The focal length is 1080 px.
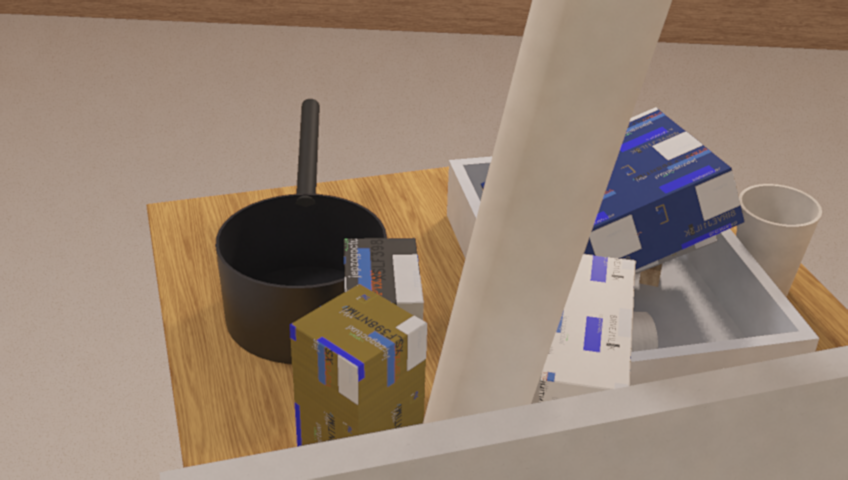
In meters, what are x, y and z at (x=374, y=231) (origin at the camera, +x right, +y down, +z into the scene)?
(-0.051, -0.009, 1.116)

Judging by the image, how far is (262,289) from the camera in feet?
3.313

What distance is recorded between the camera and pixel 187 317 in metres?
1.115

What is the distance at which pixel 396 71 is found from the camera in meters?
3.582

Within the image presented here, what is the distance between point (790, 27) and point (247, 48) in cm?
189.4

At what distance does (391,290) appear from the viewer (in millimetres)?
863

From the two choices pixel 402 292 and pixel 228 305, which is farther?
pixel 228 305

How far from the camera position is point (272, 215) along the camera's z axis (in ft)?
3.749

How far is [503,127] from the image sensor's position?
19.86 inches

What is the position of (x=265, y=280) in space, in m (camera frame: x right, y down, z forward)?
(-0.171, 0.044, 1.165)

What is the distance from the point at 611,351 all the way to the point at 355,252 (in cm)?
25.8

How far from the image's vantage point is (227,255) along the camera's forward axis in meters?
1.105

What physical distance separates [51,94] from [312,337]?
2875 millimetres

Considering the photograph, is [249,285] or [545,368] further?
[249,285]

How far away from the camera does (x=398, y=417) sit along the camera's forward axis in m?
0.812

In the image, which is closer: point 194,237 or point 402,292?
point 402,292

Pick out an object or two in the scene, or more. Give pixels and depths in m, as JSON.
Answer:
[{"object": "pot", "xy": [287, 254], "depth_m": 1.175}, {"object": "cup", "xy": [776, 239], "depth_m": 1.101}]

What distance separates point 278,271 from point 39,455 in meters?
1.147
